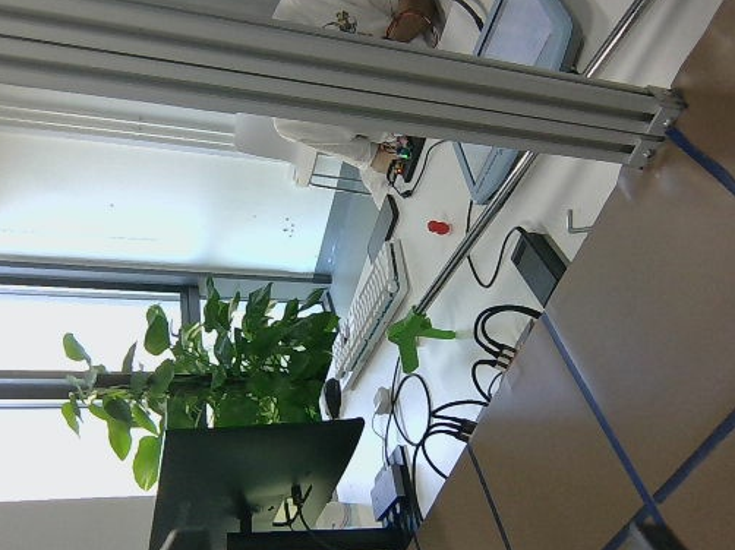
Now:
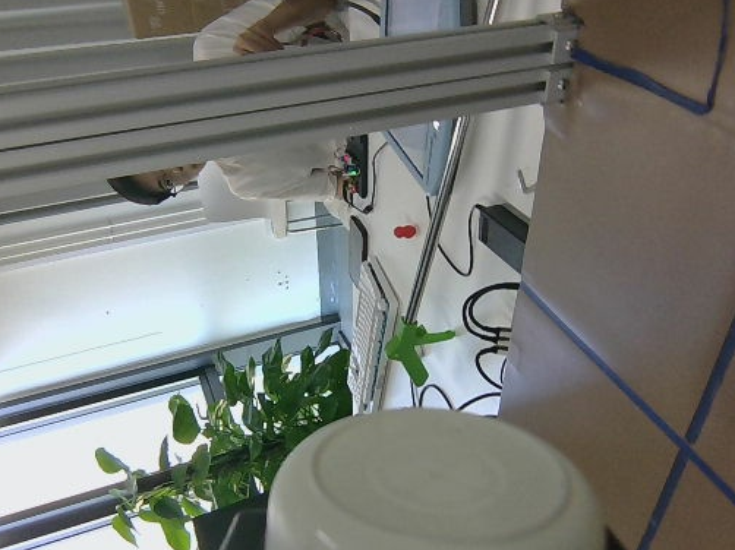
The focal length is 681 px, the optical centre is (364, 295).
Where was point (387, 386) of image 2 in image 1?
[370, 362]
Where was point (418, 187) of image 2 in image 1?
[465, 192]
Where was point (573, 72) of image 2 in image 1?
[661, 146]
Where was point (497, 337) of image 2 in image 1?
[499, 353]
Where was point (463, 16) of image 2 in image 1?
[568, 51]
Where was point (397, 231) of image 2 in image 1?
[430, 225]
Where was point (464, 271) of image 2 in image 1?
[485, 282]
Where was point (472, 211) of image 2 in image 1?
[511, 231]
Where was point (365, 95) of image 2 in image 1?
[477, 111]
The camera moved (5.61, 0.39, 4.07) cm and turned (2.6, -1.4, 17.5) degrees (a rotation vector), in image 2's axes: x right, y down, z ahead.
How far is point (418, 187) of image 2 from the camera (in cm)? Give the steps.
Match in image 1: (465, 192)
Lens distortion: small
Corrected for the turn = (465, 192) rotated by (-2.6, 1.4, -17.5) degrees = (450, 195)
Disparity in x = 450 − 418 = 32 px
Pixels from centre = 450 − 364 = 86 px
Depth = (focal length × move right − pixels from centre × move ahead) / disparity = (681 × 5.61 − 86 × 4.07) / 32 = (3820.41 − 350.02) / 32 = 3470.39 / 32 = 108.4 cm
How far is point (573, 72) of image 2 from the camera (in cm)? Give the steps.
Match in image 1: (661, 146)
Lens distortion: small
Corrected for the turn = (661, 146) rotated by (-2.6, 1.4, -17.5) degrees = (623, 92)
Disparity in x = 623 − 573 = 50 px
Pixels from centre = 623 − 364 = 259 px
Depth = (focal length × move right − pixels from centre × move ahead) / disparity = (681 × 5.61 − 259 × 4.07) / 50 = (3820.41 − 1054.13) / 50 = 2766.28 / 50 = 55.3 cm
